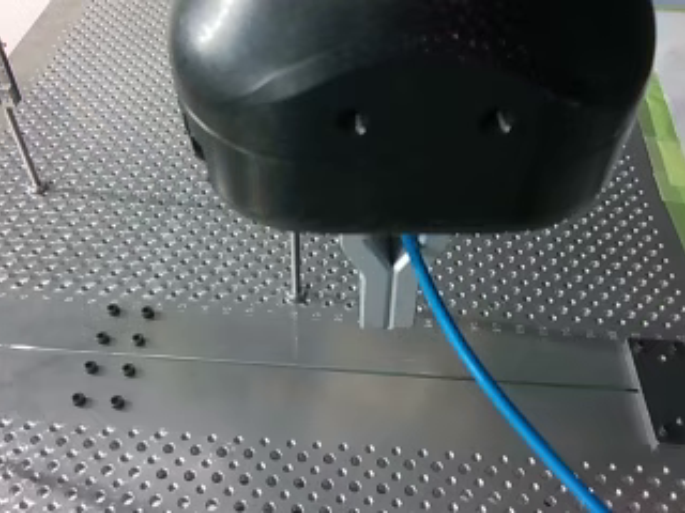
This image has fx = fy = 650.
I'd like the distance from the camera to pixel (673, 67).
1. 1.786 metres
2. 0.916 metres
2. 0.916 metres

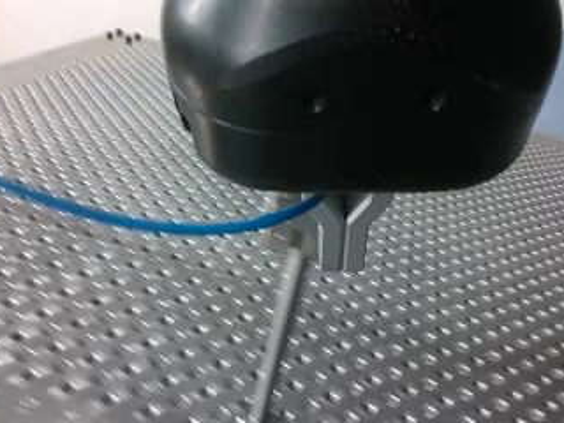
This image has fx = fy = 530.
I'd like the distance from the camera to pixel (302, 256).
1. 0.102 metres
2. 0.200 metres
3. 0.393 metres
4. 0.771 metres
2. 0.200 metres

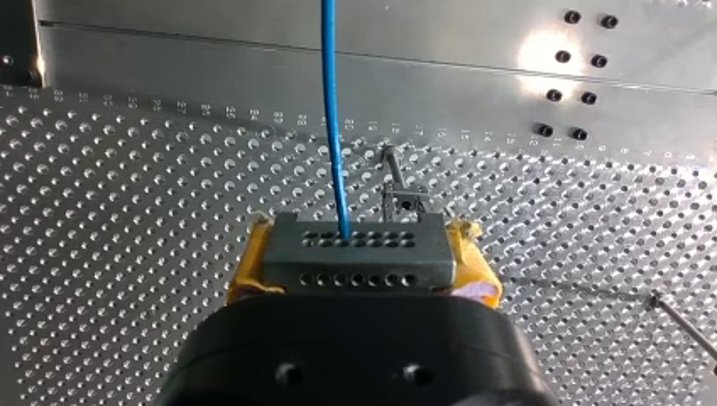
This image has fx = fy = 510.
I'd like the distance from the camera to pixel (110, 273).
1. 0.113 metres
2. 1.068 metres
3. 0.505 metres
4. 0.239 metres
3. 0.505 metres

